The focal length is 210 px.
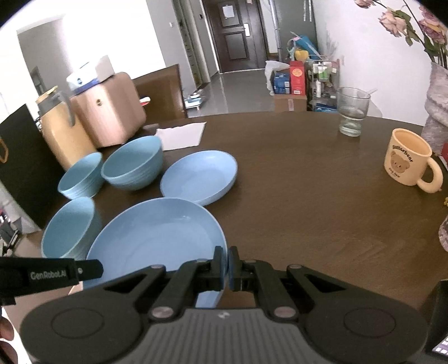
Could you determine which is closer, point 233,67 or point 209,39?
point 209,39

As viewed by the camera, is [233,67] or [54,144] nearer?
[54,144]

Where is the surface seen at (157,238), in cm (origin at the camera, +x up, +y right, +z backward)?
(-3.4, -6.3, -18.8)

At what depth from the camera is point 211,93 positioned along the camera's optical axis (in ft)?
10.537

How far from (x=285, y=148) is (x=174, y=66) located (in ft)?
1.934

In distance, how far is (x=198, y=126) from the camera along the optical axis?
22.89 inches

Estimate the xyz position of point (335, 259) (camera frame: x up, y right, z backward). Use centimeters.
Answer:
(-7.7, 14.9, -24.4)

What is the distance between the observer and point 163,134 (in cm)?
59.8

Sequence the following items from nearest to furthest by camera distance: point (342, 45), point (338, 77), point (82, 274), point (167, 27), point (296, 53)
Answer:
point (82, 274)
point (342, 45)
point (338, 77)
point (296, 53)
point (167, 27)

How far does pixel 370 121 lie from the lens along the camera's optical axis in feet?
1.506

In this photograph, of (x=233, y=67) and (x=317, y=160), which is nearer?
(x=317, y=160)

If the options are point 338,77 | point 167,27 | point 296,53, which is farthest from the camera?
point 167,27

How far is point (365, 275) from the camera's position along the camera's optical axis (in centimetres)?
21.6

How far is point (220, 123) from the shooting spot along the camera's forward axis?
1.872 feet

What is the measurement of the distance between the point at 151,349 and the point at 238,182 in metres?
0.355

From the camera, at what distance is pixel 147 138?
0.451 meters

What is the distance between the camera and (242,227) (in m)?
0.315

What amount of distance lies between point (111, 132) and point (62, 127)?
0.173m

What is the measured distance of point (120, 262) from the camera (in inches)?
6.90

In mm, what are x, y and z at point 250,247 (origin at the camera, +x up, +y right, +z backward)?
(-64, 37, -288)

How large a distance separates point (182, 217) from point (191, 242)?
0.090 ft

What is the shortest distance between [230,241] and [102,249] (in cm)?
18.2

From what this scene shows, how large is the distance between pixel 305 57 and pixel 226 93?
1.540 meters
